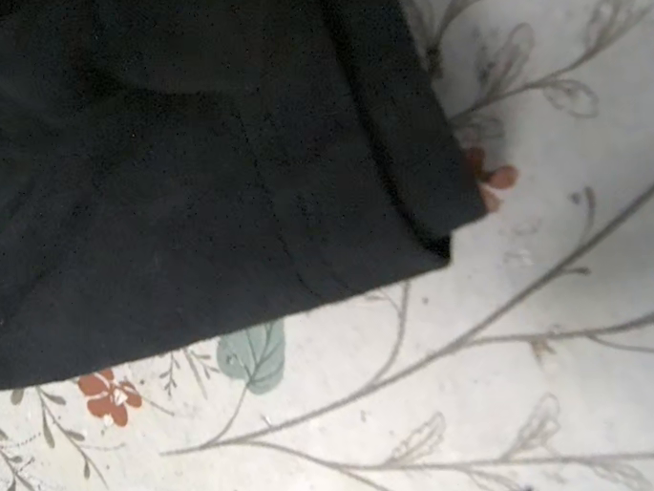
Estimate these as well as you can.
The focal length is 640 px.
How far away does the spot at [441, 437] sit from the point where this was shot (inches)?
Approx. 5.8 inches

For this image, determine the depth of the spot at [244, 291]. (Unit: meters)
Approx. 0.138 meters

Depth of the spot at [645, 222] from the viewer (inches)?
Approx. 5.0 inches

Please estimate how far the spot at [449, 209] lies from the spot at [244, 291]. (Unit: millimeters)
Approx. 44 millimeters

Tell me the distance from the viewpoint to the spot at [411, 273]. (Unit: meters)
Approx. 0.133 meters

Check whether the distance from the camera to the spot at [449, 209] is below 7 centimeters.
No

